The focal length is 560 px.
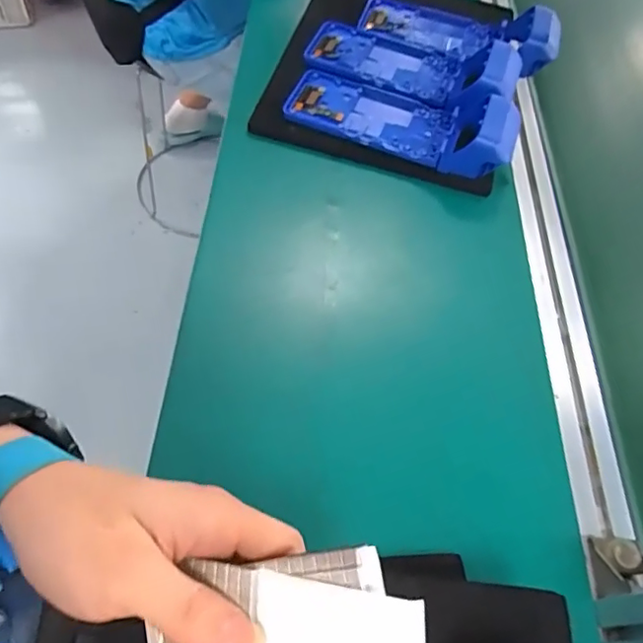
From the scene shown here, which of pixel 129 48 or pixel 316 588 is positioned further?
pixel 129 48

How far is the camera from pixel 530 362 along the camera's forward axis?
0.471m

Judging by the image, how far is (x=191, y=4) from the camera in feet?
3.077

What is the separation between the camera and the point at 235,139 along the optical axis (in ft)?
1.794

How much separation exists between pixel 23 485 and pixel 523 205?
49.2 centimetres

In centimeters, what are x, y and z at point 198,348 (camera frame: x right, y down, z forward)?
(-10.9, 2.4, 49.3)

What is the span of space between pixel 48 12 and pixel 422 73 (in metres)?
1.919

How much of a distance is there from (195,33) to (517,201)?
0.705 m

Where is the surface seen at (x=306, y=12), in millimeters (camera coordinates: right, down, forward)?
(-19, -375, 673)

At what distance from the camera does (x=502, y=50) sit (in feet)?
1.905

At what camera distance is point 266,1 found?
0.727 m

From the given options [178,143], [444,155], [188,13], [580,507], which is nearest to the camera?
[580,507]

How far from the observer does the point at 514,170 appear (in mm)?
559

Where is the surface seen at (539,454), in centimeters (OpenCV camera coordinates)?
(16.9, 10.3, 42.9)

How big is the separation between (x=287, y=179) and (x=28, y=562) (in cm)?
41.3

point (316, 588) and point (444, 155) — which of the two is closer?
point (316, 588)

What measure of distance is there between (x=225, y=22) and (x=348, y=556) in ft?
3.204

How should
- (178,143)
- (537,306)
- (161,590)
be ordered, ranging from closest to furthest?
(161,590)
(537,306)
(178,143)

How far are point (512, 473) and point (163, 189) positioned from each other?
139.0cm

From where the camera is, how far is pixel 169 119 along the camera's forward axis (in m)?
1.595

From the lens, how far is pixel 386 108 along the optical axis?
581 mm

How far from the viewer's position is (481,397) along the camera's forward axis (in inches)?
18.96
